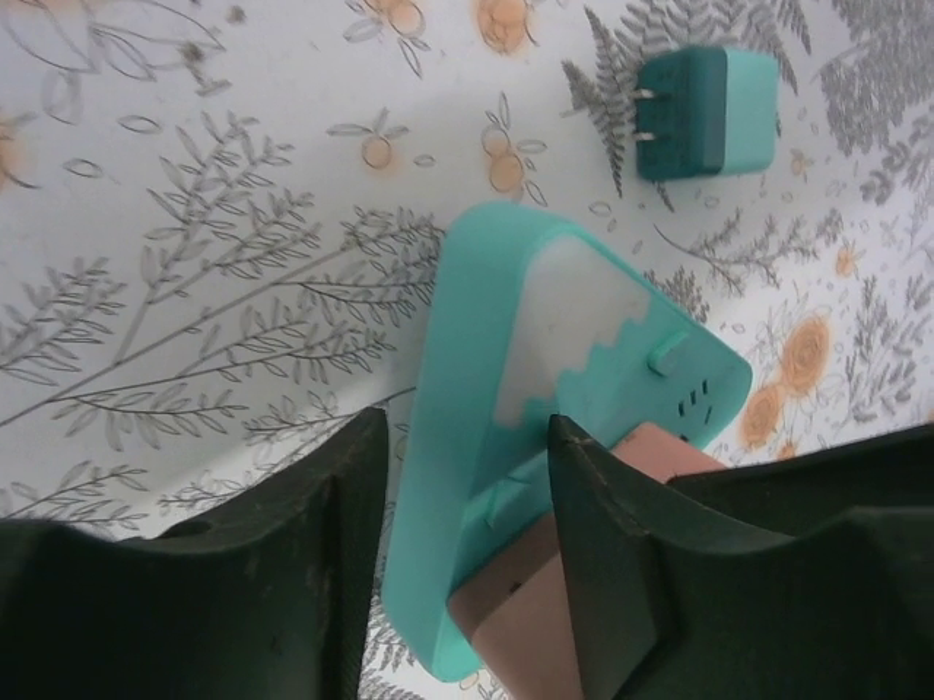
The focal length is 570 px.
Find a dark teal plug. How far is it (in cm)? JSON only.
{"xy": [708, 111], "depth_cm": 18.1}
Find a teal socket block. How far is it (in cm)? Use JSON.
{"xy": [496, 336], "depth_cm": 13.4}
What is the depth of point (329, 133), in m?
0.150
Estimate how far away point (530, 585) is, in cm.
14.0
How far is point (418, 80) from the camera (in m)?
0.159
